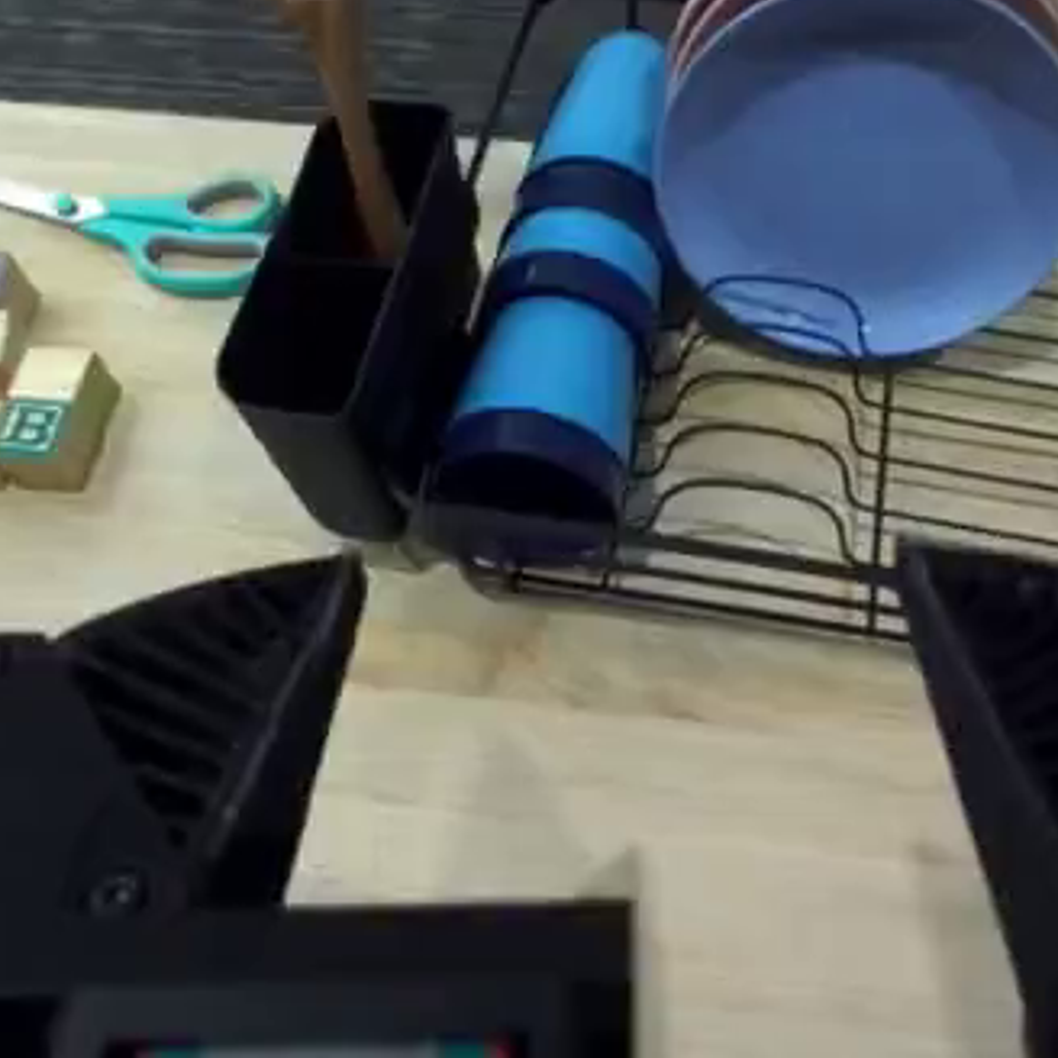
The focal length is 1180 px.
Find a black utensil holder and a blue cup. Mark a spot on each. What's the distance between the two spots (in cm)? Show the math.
Black utensil holder: at (346, 443), depth ≈ 40.6 cm
Blue cup: at (540, 440), depth ≈ 43.2 cm
Gap in the image plane ≈ 6.5 cm
Depth gap = 43.2 − 40.6 = 2.6 cm
Straight-line distance = √(gap in the image plane² + depth gap²) = √(6.5² + 2.6²) = 7.0 cm
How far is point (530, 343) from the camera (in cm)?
46.1
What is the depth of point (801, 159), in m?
0.503
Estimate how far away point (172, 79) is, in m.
1.969
